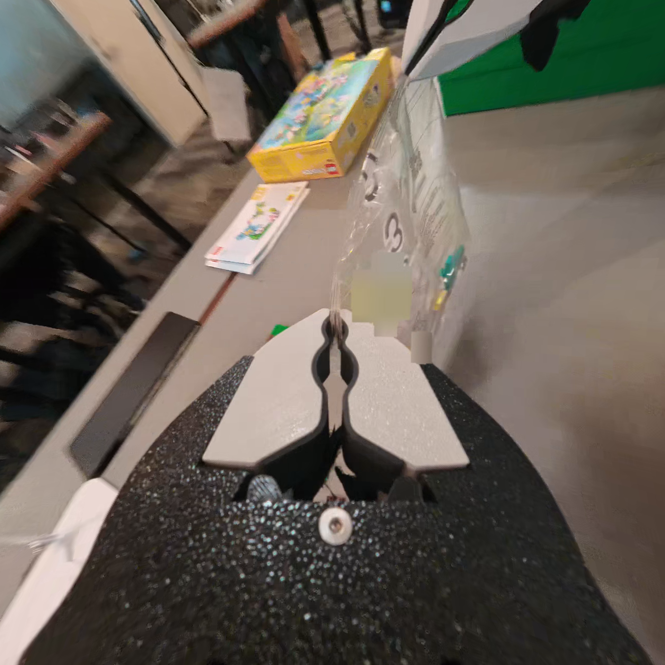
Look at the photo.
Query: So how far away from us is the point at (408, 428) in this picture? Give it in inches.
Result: 2.8 in
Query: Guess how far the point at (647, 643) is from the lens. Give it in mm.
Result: 155 mm
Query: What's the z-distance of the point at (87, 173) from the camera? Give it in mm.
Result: 1229 mm
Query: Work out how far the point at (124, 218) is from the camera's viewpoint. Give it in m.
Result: 3.003 m
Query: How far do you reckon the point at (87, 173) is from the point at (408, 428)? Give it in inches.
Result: 69.0 in
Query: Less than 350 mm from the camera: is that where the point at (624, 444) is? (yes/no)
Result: yes
